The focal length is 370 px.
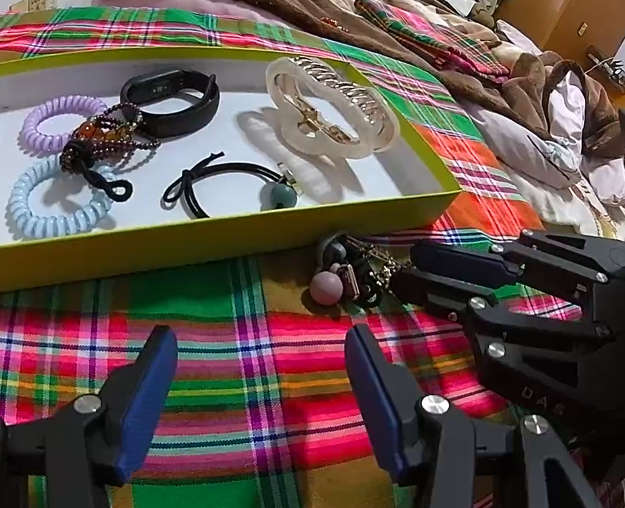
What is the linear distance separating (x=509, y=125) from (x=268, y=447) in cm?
66.4

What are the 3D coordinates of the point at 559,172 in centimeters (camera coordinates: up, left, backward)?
(15.9, -52.7, -62.5)

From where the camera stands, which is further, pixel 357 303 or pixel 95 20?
pixel 95 20

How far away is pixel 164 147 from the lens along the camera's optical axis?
18.3 cm

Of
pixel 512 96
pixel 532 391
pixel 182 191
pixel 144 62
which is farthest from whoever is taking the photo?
pixel 512 96

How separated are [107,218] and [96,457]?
4.56 inches

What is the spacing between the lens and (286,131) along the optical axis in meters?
0.219

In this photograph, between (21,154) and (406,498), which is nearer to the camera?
(406,498)

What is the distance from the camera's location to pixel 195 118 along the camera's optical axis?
191mm

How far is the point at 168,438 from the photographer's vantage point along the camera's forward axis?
109 millimetres

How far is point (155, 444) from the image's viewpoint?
10.6 centimetres

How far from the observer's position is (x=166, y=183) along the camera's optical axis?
0.168 meters

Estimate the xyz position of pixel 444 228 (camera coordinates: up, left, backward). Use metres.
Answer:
(0.016, -0.088, -0.231)

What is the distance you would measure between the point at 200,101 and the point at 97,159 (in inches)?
2.86

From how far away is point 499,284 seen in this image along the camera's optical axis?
0.559ft

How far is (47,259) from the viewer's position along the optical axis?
0.339 ft

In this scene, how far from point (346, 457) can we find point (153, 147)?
17.2 cm

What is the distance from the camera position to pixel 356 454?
130 millimetres

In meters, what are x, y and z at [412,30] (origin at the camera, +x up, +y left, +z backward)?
(0.477, -0.235, -0.666)

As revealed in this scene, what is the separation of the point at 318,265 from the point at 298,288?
0.014 meters

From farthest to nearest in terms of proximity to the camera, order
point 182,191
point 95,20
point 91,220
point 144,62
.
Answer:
point 95,20, point 144,62, point 182,191, point 91,220

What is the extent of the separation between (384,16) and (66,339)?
815 mm
